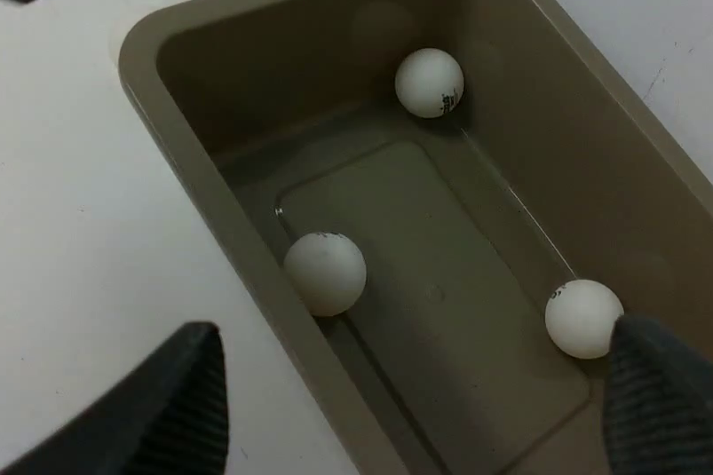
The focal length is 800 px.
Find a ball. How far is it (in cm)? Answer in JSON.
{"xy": [582, 309], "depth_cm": 40.3}
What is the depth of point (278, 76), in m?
0.41
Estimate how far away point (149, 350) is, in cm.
36.3
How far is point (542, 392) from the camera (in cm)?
41.5
